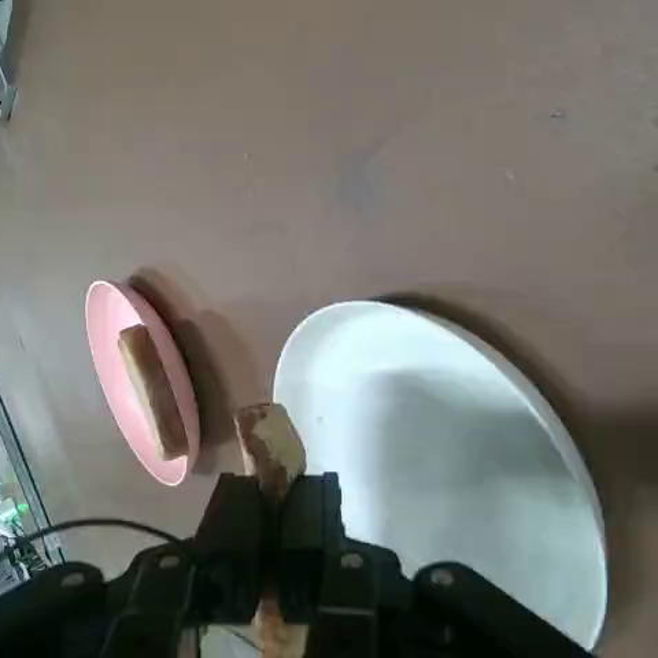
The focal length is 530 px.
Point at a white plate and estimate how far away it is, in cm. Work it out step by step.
Pixel: (459, 466)
Edges: (284, 348), (606, 568)
Apparent size = sqrt((606 - 284)**2 + (568 - 348)**2) = 390 px
Real size ~ 16.9 cm
Distance from the camera = focal length * real size / apparent size = 530 * 16.9 / 390 = 23.0 cm
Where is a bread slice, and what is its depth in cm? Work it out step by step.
Pixel: (145, 369)
Edges: (129, 328), (179, 455)
Apparent size = sqrt((179 - 129)**2 + (455 - 328)**2) = 136 px
Real size ~ 9.9 cm
Distance from the camera = focal length * real size / apparent size = 530 * 9.9 / 136 = 38.6 cm
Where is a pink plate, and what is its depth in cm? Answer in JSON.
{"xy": [114, 318], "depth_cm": 51.5}
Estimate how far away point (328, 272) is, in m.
0.27
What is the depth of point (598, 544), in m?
0.18
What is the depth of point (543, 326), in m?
0.19
